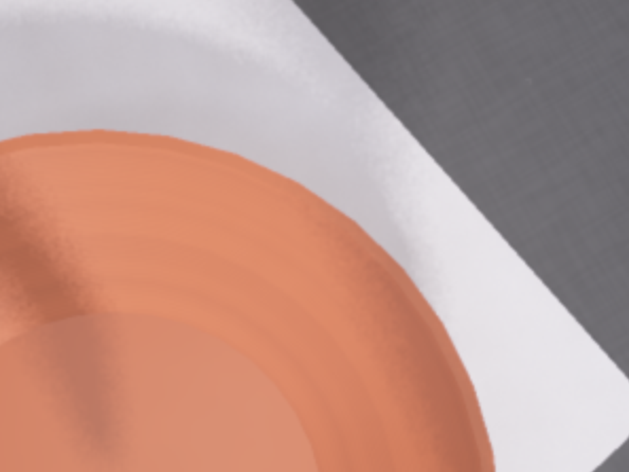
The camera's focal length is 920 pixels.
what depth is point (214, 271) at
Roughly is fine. That's 8 in.
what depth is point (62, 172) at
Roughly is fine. Around 8 in.
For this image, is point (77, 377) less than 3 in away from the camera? no
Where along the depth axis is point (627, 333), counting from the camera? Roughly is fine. It's about 9 in away.
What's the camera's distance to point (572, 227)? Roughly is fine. The depth is 9 in.
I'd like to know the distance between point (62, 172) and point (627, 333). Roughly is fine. Straight line: 5 in.
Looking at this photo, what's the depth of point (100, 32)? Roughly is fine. The camera is 9 in from point (100, 32).
